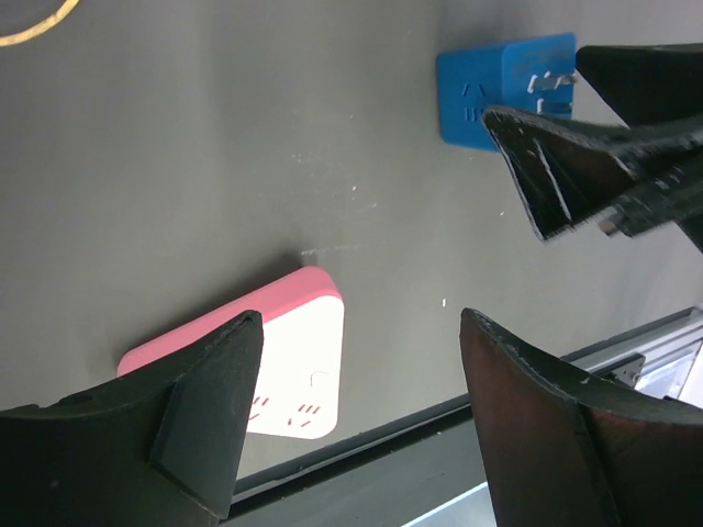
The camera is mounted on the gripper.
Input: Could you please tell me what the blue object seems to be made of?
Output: Hard plastic
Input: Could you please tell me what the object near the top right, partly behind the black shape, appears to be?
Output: It appears to be a blue power plug adapter with metal prongs and socket slots.
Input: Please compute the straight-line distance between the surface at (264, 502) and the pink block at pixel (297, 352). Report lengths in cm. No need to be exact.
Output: Close to 18 cm.
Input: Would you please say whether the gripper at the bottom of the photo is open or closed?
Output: The gripper is open, with a clear gap between its two fingers.
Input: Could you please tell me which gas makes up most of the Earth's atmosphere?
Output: Nitrogen makes up most of the Earth's atmosphere.
